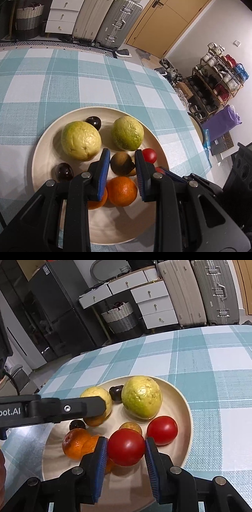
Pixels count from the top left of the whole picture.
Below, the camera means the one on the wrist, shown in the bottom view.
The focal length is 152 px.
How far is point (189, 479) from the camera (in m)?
0.067
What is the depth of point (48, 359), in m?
2.737
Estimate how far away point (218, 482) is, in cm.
6.1
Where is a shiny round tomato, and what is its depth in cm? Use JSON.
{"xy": [126, 447], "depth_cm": 11.2}
